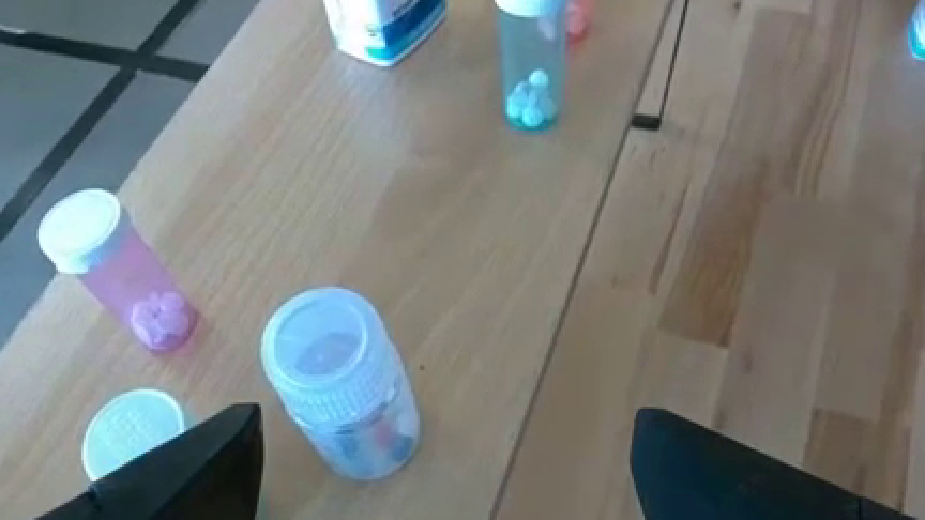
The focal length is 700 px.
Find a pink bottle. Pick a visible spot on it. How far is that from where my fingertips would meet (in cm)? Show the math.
Where the fingertips would meet: pixel (463, 442), depth ≈ 11.0 cm
Pink bottle: pixel (91, 242), depth ≈ 20.0 cm
Ahead = object depth - fingertip depth = 20.0 - 11.0 = 9.0 cm
Right of the fingertips ≈ -9.9 cm
Down from the fingertips ≈ -4.2 cm
Distance = √(ahead² + right² + down²) = √(9.0² + (-9.9)² + (-4.2)²) = 14.0 cm
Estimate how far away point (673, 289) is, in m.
0.395
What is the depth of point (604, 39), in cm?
29.6
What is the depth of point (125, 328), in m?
0.258
